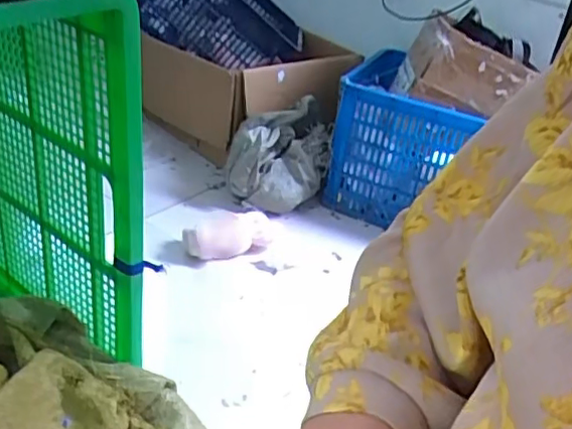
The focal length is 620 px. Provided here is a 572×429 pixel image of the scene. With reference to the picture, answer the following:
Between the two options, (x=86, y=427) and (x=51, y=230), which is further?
(x=51, y=230)

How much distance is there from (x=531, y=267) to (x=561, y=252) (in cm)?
1.1

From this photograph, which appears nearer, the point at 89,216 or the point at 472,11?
the point at 89,216

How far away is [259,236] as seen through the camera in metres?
1.504

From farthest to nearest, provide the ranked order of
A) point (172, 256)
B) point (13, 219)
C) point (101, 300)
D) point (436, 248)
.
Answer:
point (172, 256), point (13, 219), point (101, 300), point (436, 248)

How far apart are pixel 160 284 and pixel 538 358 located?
4.220 feet

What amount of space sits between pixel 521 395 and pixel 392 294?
0.132 meters

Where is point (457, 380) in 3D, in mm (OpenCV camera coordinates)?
(84, 81, 304)

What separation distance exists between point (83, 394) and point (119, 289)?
0.160m

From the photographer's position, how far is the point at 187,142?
193.8 centimetres

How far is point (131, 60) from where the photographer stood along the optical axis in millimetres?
772

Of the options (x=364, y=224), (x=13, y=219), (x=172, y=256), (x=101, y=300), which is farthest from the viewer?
(x=364, y=224)

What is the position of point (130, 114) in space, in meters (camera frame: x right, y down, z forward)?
(-0.203, -0.131, 0.803)

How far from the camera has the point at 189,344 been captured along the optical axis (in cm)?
145.0

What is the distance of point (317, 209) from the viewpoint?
5.605ft

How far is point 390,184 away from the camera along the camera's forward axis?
1.642 meters

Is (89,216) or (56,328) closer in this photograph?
(89,216)

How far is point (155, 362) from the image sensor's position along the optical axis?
56.73 inches

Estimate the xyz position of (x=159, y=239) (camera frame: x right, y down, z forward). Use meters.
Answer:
(-0.307, 0.060, 1.498)

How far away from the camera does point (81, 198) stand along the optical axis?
928mm

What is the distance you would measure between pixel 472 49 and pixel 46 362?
1.137m

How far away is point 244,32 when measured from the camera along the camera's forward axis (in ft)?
7.291

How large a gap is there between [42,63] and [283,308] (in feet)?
2.701
